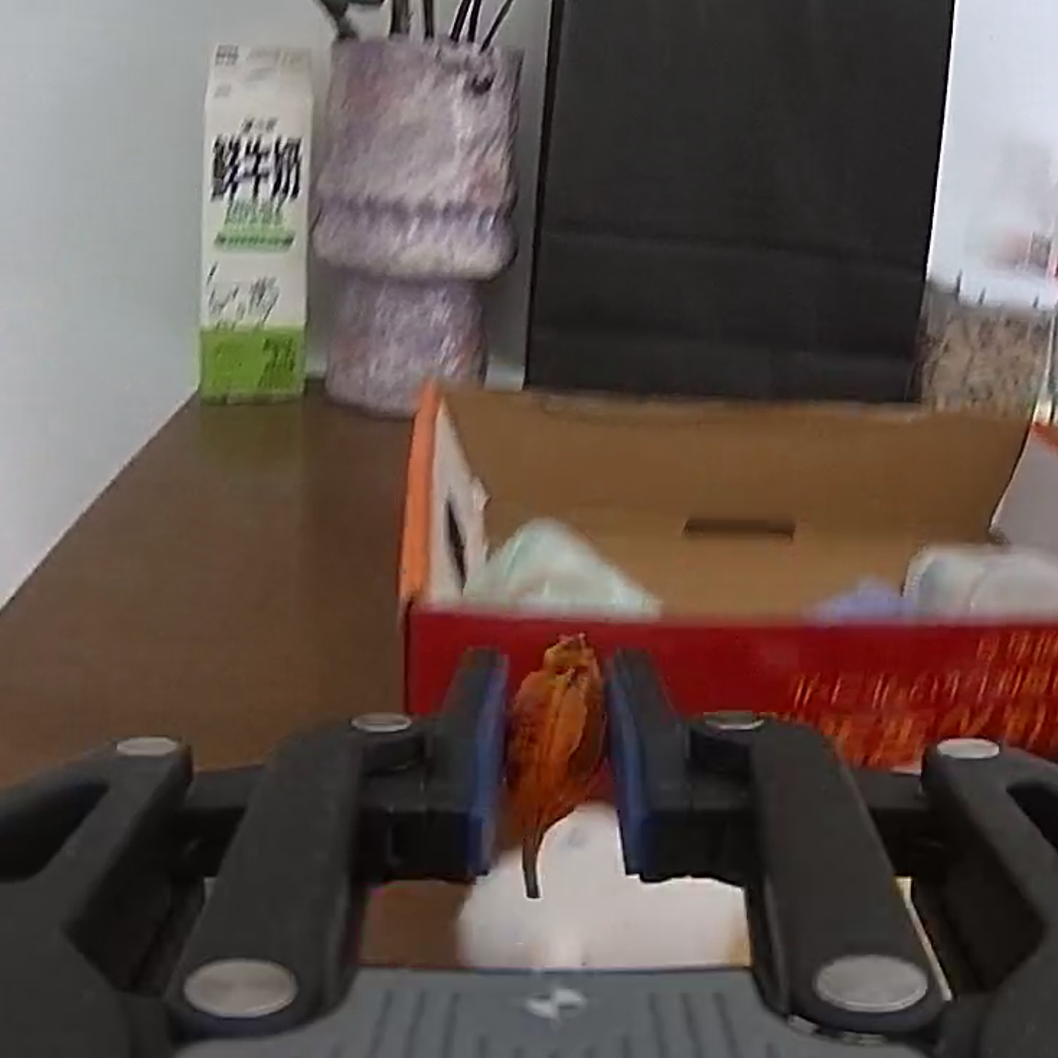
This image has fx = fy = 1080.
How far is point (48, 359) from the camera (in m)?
0.81
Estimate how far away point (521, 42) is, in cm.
73.8
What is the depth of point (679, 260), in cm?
69.1
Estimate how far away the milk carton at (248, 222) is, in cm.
72.3
